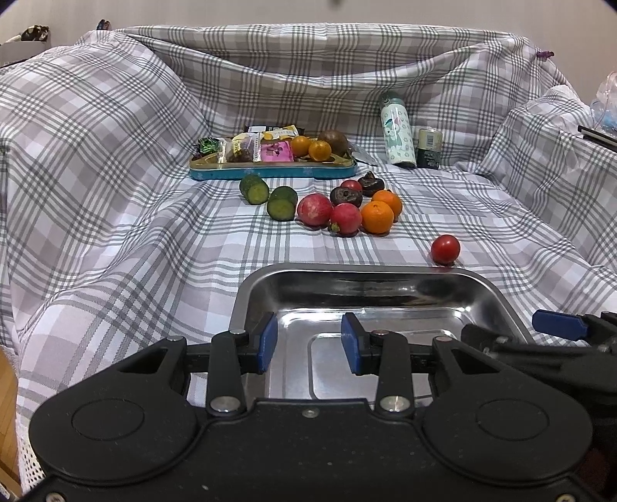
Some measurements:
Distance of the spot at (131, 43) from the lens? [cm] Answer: About 44.9 centimeters
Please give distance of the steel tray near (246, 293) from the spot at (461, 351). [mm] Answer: About 186 millimeters
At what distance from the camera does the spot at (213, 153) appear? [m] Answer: About 0.489 meters
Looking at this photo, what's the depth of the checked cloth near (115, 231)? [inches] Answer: About 13.3 inches
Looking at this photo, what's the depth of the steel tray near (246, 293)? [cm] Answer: About 23.7 centimeters
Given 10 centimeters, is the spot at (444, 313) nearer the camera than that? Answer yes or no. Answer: No
